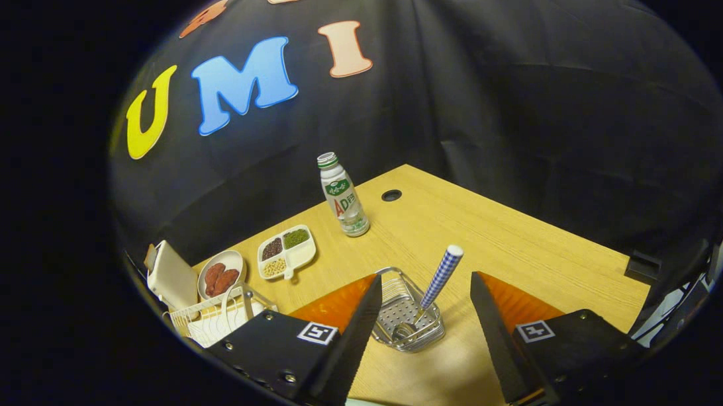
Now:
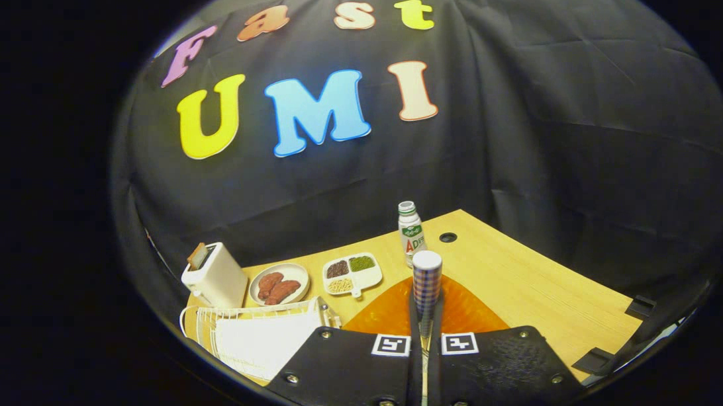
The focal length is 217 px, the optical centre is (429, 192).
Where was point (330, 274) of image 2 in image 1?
[265, 255]
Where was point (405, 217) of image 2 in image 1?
[326, 172]
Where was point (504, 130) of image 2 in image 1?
[447, 79]
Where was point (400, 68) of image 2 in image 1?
[331, 29]
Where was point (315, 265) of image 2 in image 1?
[252, 248]
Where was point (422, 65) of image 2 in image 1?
[355, 23]
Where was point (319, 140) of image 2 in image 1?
[243, 110]
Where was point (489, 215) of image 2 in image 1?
[441, 169]
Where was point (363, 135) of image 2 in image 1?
[289, 97]
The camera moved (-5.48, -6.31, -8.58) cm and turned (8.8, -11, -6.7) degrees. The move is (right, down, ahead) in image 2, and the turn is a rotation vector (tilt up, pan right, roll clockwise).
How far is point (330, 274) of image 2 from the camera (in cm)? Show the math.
In image 1: (265, 255)
Lens distortion: too large to triangulate
Depth ≈ 48.4 cm
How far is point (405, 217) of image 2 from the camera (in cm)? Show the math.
In image 1: (326, 172)
Lens distortion: too large to triangulate
Depth ≈ 45.5 cm
